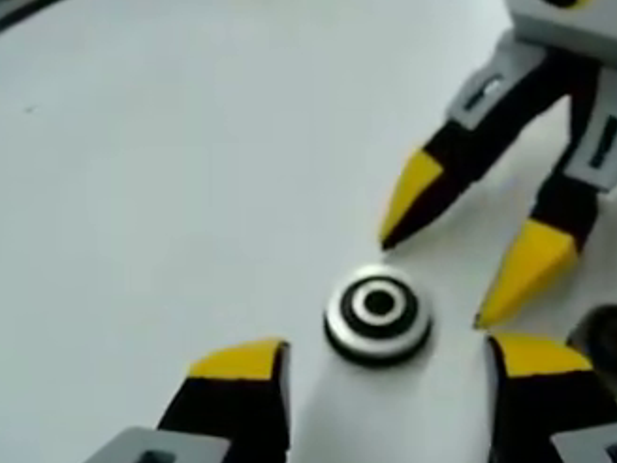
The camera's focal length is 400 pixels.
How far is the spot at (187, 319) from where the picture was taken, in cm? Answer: 18.0
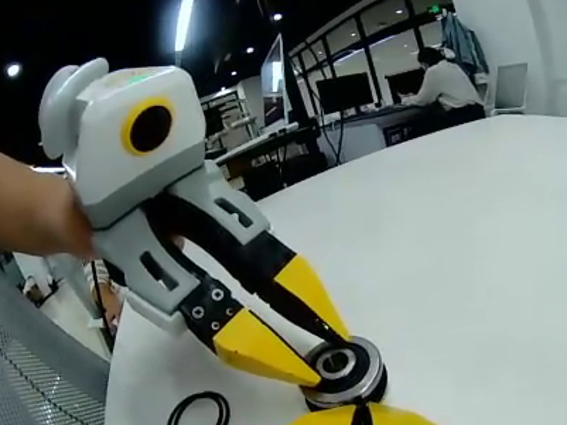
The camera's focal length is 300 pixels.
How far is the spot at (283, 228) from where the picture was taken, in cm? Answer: 39.3
